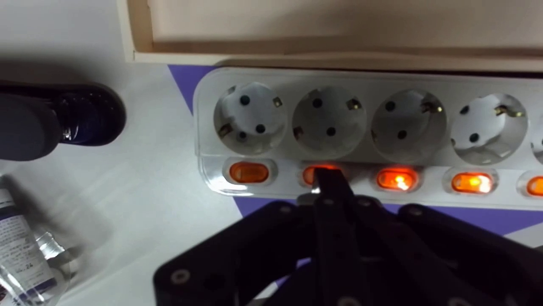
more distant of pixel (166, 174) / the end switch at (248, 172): pixel (166, 174)
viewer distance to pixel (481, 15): 18.1 cm
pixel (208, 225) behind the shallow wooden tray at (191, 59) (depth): 6.3 cm
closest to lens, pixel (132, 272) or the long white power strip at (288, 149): the long white power strip at (288, 149)
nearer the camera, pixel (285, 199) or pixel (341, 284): pixel (341, 284)
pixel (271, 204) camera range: 12.4 cm
